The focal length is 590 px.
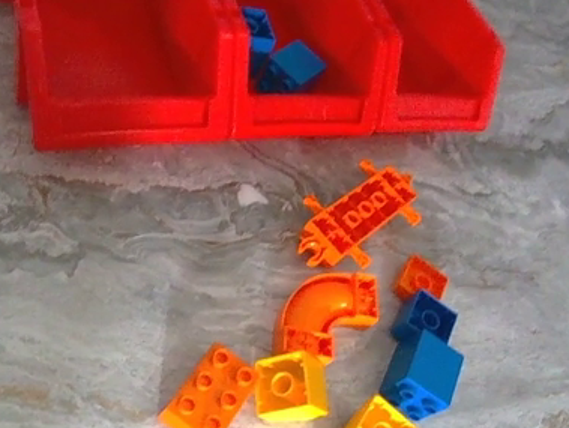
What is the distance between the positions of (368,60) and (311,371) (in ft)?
0.754

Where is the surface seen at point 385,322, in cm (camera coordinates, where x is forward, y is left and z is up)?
(39.3, -6.7, -7.3)

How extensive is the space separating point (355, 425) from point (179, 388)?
0.100 metres

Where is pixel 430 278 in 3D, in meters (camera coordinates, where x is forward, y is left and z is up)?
(0.417, -0.102, -0.046)

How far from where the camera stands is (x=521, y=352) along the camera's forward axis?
42.9 centimetres

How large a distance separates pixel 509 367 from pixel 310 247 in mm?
171

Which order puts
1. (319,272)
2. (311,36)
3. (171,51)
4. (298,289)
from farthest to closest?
(311,36)
(171,51)
(319,272)
(298,289)

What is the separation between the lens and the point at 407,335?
1.230ft

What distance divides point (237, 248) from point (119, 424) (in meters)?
0.133

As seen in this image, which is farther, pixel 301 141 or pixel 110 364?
pixel 301 141

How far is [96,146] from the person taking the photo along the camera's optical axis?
34.6cm

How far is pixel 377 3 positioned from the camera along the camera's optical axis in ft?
1.457

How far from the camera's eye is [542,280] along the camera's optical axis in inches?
18.89

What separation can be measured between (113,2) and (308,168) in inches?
7.57

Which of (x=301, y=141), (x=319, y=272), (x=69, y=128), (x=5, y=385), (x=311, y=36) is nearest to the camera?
(x=5, y=385)

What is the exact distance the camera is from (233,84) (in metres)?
0.374

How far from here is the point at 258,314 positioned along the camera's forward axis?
0.358 metres

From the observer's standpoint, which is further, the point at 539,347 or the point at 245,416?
the point at 539,347

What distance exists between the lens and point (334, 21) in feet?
1.517

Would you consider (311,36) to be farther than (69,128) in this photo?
Yes

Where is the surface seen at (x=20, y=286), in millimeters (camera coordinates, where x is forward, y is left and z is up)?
(308, 142, -39)

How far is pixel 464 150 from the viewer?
530 millimetres

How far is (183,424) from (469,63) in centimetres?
38.0
